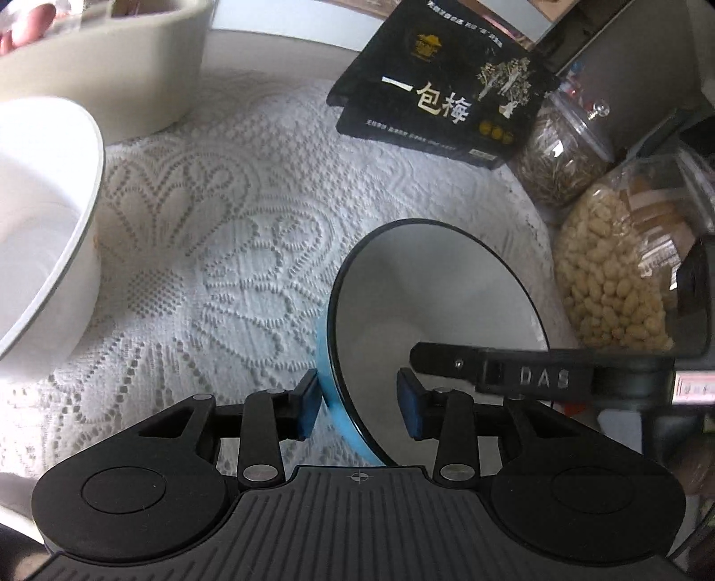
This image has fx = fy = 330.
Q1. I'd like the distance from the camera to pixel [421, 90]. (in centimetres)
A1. 26.8

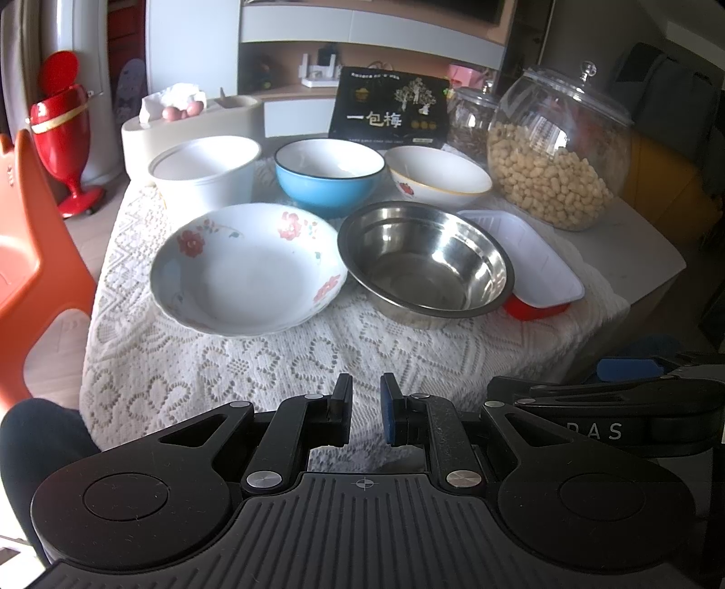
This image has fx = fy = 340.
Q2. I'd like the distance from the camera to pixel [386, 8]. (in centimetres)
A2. 141.3

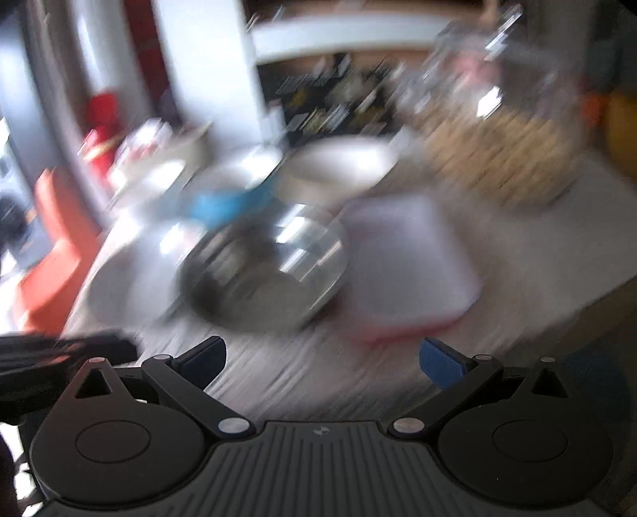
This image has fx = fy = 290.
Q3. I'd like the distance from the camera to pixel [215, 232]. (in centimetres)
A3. 32.0

